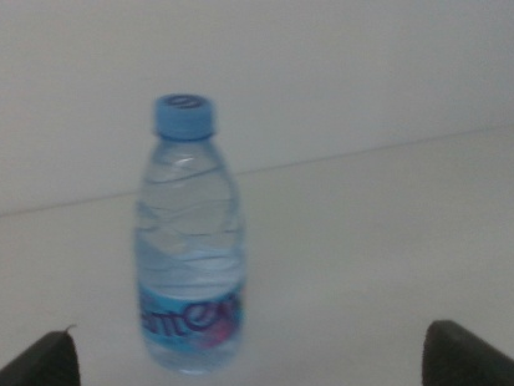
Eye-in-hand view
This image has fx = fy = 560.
Counting only the direction the gripper points, the bottle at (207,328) is ahead of the jaw tips by 18.8 cm.
The lateral offset of the bottle from the gripper fingertips is 1.8 cm left.
